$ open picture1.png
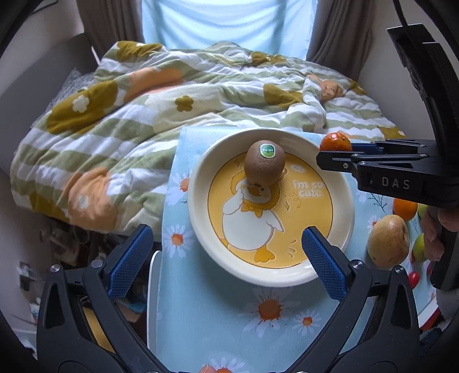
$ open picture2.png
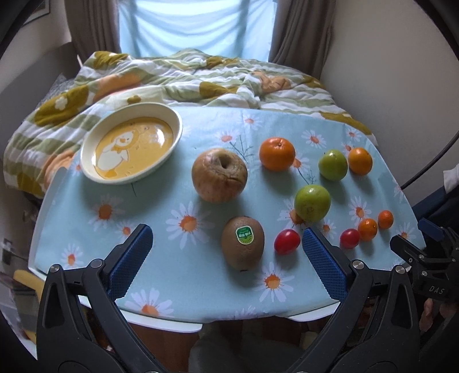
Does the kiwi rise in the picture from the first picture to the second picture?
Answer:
no
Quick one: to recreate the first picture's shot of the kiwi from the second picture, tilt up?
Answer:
no
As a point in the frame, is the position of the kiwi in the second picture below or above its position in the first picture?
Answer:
below
